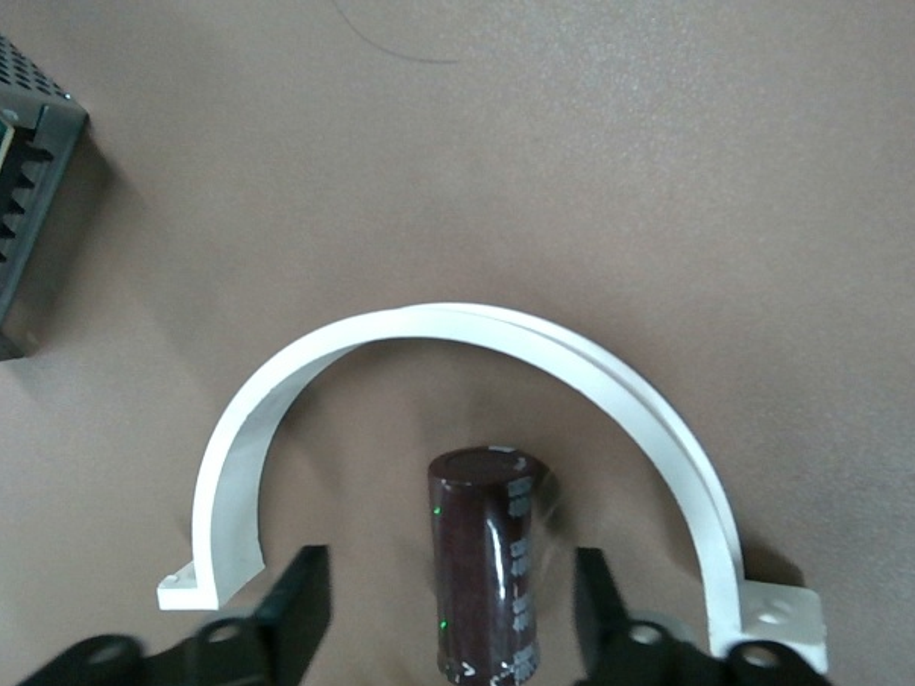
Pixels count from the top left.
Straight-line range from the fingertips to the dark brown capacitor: 1.0 inches.
